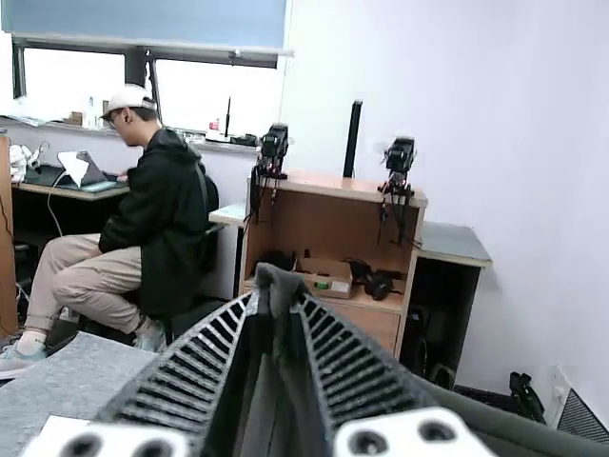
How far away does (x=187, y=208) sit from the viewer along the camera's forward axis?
5.931 ft

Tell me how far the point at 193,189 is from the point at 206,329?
5.788 feet

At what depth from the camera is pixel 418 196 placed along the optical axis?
4.398ft

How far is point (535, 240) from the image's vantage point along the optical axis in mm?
1894

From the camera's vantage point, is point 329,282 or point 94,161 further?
point 94,161

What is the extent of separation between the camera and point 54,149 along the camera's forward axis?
2.573 meters

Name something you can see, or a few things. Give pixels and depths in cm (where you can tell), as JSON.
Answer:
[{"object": "open white laptop", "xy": [74, 168], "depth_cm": 223.9}, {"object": "brown wooden cabinet", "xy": [324, 224], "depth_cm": 155.2}, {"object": "bright window", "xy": [81, 86]}]

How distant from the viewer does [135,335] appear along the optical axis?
1888 millimetres

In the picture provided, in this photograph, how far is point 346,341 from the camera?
0.328ft

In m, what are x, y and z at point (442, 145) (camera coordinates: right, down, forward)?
(0.688, -0.360, 2.017)

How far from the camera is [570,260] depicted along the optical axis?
5.700 ft

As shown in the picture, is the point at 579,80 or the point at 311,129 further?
the point at 311,129

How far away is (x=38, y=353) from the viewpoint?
6.612 feet

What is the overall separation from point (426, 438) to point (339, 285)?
136.5cm

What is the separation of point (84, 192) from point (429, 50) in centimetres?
173.2

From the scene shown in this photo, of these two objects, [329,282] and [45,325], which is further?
[45,325]

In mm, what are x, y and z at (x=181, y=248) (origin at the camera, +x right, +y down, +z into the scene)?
(-470, 105, 1807)

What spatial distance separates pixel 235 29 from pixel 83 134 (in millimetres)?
1087
